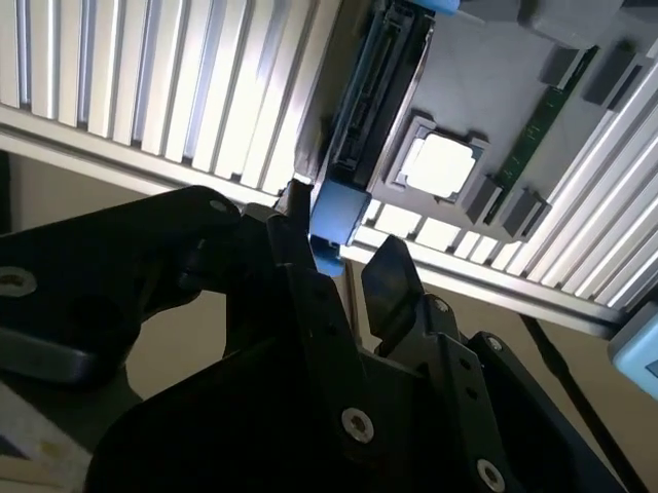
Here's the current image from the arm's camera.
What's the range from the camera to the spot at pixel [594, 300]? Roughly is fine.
I'd estimate 40 cm.
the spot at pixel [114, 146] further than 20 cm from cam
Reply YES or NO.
YES
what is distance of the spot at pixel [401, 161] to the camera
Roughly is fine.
Its depth is about 31 cm.
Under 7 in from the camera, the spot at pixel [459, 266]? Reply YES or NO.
NO
